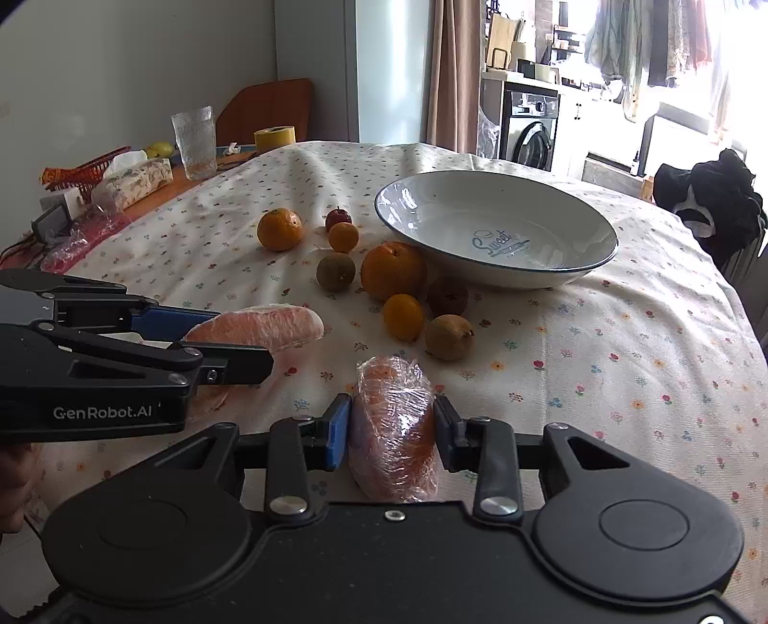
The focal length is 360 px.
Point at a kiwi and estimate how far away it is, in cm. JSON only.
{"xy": [449, 336], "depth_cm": 18.6}
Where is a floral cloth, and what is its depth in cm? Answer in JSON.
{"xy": [643, 354], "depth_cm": 19.6}
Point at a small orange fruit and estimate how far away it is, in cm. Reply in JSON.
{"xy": [278, 230], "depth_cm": 28.2}
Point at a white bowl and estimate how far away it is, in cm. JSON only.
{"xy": [494, 228], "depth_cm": 32.0}
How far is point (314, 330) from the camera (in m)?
0.187
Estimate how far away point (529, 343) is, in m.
0.207
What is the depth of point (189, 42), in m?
0.875
